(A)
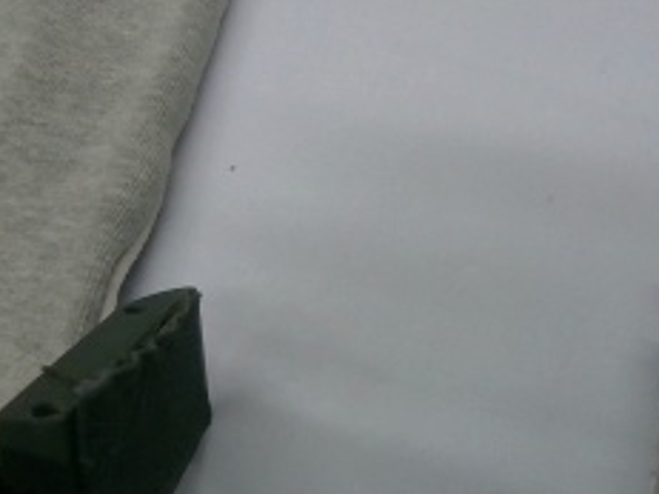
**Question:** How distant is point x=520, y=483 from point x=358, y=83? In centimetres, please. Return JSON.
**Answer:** {"value_cm": 9.1}

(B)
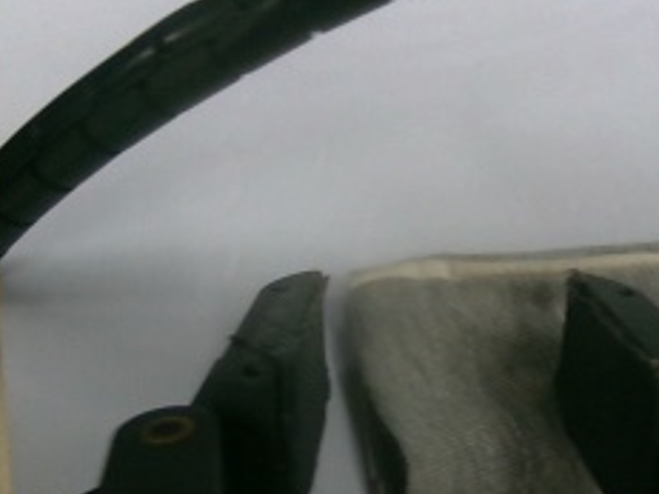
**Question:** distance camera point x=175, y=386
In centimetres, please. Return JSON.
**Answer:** {"value_cm": 11.6}

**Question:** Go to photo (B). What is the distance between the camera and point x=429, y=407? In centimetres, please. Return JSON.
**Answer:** {"value_cm": 9.1}

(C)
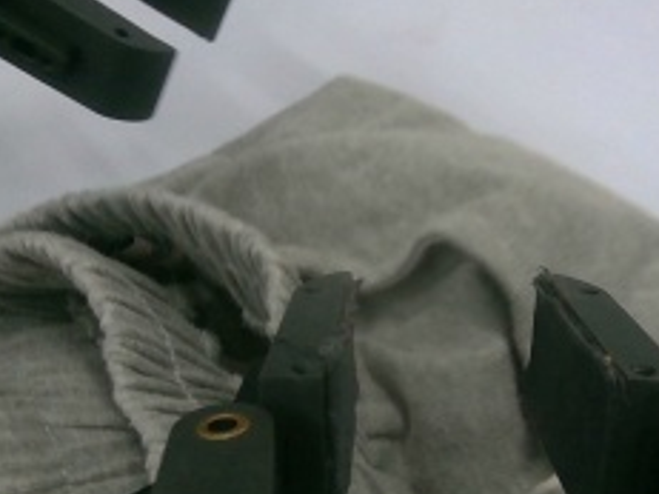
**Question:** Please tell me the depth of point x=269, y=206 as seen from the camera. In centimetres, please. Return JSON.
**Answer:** {"value_cm": 20.8}

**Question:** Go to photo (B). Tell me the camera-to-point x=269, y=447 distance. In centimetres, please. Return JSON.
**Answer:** {"value_cm": 6.9}

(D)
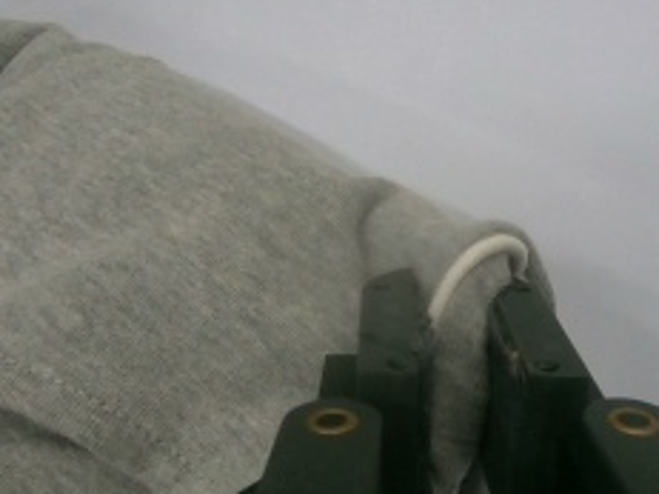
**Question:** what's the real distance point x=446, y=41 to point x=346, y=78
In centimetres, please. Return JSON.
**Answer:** {"value_cm": 3.2}

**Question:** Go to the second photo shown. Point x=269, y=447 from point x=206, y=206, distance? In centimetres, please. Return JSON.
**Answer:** {"value_cm": 7.9}

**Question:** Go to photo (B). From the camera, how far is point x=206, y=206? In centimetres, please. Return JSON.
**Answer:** {"value_cm": 13.9}

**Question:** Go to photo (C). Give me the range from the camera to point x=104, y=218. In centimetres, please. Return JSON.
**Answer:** {"value_cm": 18.3}

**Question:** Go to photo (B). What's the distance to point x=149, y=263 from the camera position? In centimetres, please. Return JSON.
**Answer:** {"value_cm": 13.1}

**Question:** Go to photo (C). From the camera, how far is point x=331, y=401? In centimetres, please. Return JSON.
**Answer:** {"value_cm": 7.5}

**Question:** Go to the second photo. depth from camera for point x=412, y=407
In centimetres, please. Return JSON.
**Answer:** {"value_cm": 9.1}

